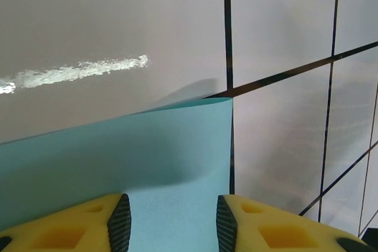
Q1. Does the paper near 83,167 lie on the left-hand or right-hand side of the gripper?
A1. Should be left.

